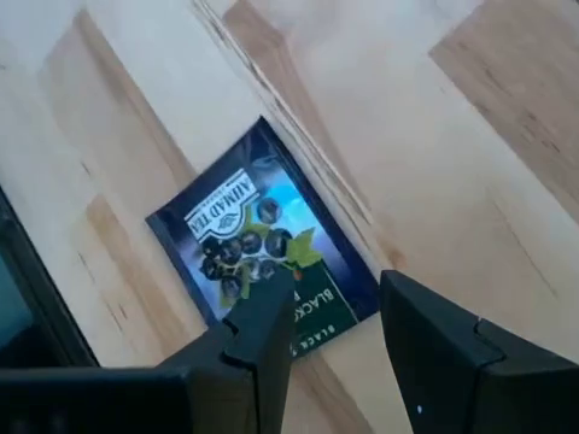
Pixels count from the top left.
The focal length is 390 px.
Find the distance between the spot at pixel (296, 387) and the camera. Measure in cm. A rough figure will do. 14 cm
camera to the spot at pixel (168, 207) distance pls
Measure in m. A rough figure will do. 0.16 m
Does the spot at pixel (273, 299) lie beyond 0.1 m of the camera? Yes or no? no
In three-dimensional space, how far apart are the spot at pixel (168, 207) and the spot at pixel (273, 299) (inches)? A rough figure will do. 4 in
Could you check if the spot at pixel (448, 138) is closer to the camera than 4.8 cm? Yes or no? no
